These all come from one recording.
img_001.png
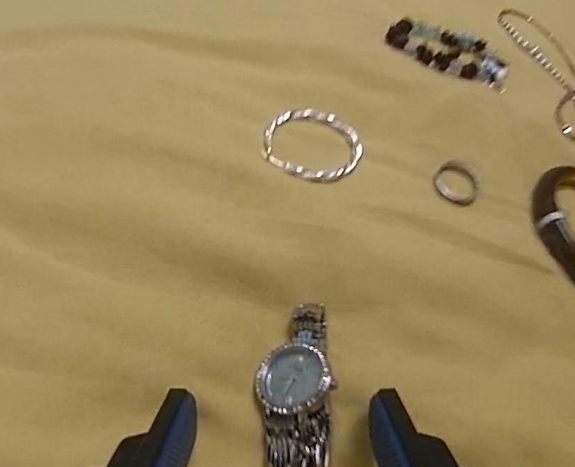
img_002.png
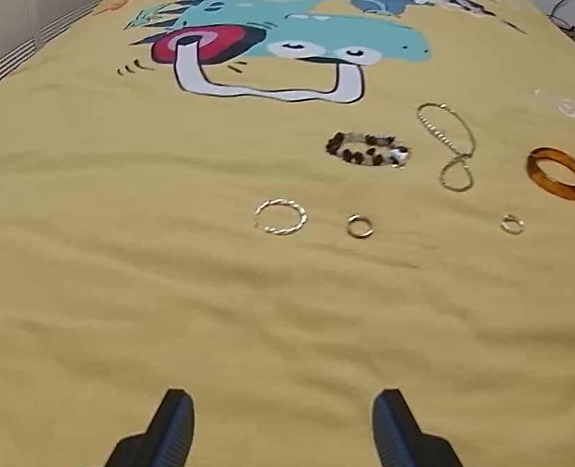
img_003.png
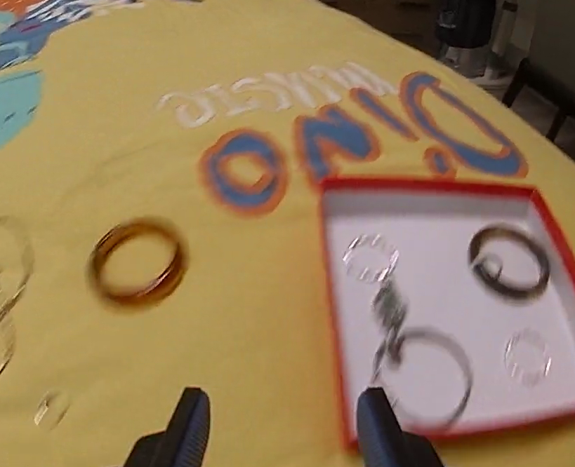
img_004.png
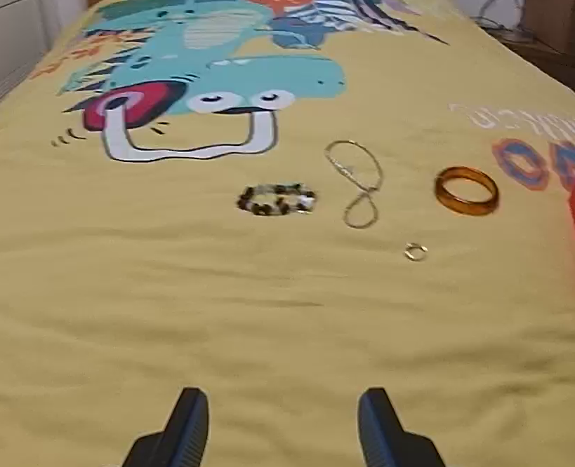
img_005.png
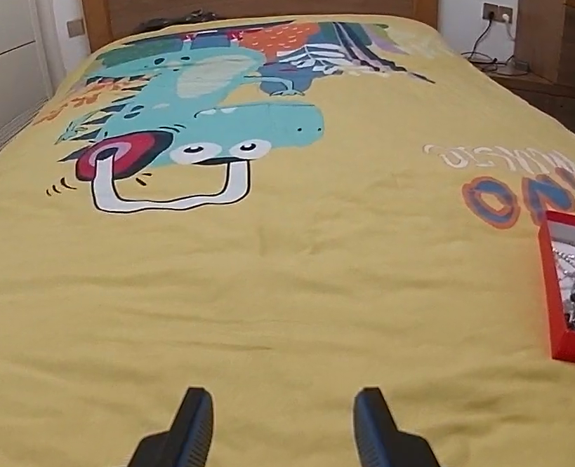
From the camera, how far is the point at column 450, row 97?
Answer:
95.8 cm
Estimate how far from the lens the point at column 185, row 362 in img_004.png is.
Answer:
30.7 cm
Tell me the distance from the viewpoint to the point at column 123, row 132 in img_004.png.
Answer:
59.8 cm
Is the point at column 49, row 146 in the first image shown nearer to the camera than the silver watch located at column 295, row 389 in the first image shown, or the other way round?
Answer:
the silver watch located at column 295, row 389 in the first image shown
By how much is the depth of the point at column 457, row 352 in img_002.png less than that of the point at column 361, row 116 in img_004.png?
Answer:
34.4 cm
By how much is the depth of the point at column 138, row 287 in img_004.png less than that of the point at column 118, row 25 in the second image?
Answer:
43.0 cm
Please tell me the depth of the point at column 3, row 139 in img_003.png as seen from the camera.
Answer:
43.8 cm
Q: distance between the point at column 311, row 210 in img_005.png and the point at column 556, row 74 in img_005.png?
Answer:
165.4 cm
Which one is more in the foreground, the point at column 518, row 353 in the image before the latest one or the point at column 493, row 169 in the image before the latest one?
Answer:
the point at column 518, row 353 in the image before the latest one
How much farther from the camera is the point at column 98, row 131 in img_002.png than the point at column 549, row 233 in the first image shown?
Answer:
29.4 cm
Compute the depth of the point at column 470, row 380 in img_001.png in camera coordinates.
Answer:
12.6 cm
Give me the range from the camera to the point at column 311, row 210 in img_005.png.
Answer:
52.4 cm
